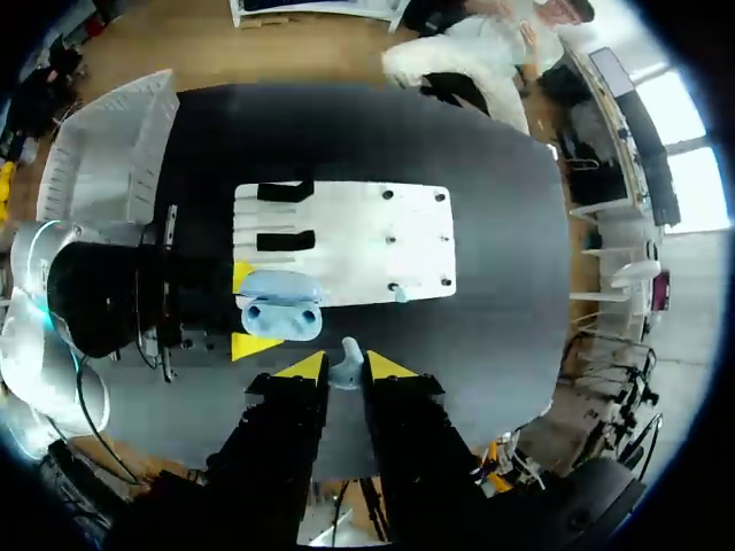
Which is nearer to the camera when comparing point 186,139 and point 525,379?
point 186,139

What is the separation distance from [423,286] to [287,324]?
225mm

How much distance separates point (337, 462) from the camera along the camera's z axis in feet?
0.99

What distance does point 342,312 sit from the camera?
0.30 m

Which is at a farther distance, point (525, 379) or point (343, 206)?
point (525, 379)

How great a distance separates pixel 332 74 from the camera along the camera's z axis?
78.8 cm

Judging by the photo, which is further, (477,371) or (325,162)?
(477,371)

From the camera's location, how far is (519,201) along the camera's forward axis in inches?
14.50

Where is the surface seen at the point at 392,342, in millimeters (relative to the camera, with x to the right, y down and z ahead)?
(51, 102, 317)

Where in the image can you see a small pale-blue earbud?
(348, 358)

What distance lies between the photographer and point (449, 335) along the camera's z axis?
1.096 ft

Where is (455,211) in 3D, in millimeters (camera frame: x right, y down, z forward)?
(152, -84, 337)

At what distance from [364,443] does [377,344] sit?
0.572 ft

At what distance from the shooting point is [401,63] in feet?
2.19

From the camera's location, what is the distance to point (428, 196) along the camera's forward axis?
1.063ft

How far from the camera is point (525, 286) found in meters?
0.37

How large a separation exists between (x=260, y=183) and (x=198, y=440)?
1.374 feet
